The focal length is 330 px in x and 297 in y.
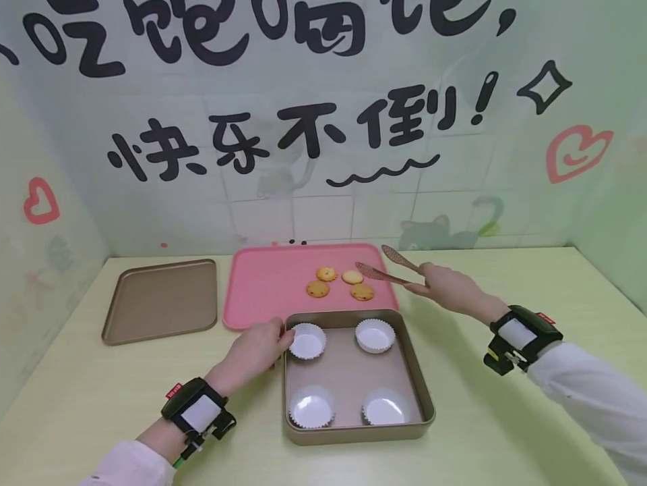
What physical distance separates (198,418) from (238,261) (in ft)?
1.27

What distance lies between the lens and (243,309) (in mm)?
585

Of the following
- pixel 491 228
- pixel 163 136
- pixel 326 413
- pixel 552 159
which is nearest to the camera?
pixel 326 413

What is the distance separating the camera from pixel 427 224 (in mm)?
708

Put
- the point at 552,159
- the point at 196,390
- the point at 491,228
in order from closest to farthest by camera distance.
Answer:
the point at 196,390, the point at 552,159, the point at 491,228

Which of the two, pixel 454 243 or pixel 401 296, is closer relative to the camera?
pixel 401 296

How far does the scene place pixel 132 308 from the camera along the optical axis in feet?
1.90

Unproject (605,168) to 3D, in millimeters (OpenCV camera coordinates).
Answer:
(513, -149, 632)

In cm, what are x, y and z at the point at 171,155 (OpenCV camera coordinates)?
(-25.7, -16.4, 55.1)

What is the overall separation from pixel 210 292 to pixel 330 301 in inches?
8.96

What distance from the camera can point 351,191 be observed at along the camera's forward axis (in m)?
0.64

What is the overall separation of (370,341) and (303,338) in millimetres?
104

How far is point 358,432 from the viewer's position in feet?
1.36

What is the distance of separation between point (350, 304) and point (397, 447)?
24.1cm

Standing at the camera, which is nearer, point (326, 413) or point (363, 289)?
point (326, 413)

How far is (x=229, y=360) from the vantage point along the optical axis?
0.41 metres

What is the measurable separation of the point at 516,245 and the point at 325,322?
1.587ft

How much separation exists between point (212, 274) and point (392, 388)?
1.326 ft

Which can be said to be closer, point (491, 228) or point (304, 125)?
point (304, 125)

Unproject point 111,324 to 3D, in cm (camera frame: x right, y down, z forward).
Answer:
(-36.1, 15.3, 55.0)

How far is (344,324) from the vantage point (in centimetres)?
55.8

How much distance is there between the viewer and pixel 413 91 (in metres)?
0.52

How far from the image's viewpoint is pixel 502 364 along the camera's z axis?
1.426 ft
